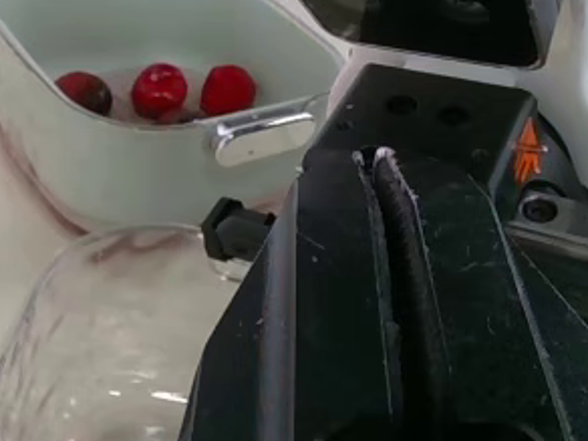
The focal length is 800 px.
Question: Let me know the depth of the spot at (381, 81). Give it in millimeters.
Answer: 132mm

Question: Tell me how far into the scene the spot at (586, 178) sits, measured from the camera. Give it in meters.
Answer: 0.156m

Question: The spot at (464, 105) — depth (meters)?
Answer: 0.129m

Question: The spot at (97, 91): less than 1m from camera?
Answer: yep

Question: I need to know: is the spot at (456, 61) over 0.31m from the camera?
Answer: nope

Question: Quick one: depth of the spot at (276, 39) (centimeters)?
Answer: 42.5cm

